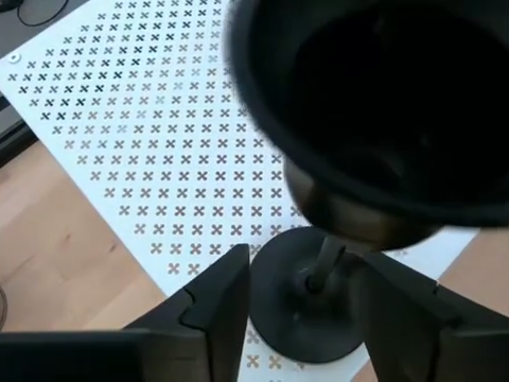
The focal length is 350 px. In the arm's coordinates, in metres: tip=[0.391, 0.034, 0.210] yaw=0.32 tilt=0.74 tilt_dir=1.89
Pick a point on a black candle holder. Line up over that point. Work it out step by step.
Black candle holder: at (308, 297)
Going straight down, the gripper lands at: (283, 284)
Offset right in the image: about 0.012 m
Offset up in the image: about -0.006 m
Image right, in the arm's axes = (cos(yaw), sin(yaw)) = (cos(0.32), sin(0.32)) = (0.949, 0.315)
Image up, in the arm's axes = (-sin(yaw), cos(yaw)) = (-0.315, 0.949)
Move = offset right * image right + offset up * image up = 0.012 * (0.949, 0.315) + (-0.006) * (-0.315, 0.949) = (0.013, -0.002) m
Target = tip + move = (0.391, 0.034) + (0.013, -0.002) = (0.404, 0.032) m
Length of the move = sqrt(0.013^2 + (-0.002)^2) = 0.013 m
Lined up before the move (within 0.02 m)? 0.013 < 0.02, so yes
